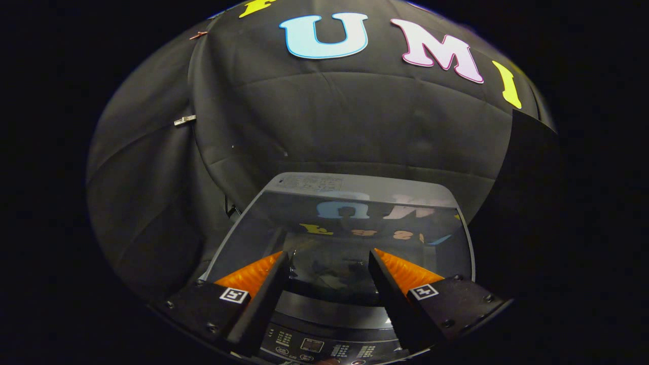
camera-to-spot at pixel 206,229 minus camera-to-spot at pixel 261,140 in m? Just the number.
0.166
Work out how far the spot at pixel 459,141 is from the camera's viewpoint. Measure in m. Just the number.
0.443
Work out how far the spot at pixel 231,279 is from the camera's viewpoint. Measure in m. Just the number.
0.084
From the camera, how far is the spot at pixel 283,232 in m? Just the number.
0.294
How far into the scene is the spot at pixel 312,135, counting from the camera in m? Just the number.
0.542
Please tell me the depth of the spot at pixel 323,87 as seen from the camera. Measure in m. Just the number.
0.434
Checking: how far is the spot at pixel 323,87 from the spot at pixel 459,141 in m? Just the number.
0.520
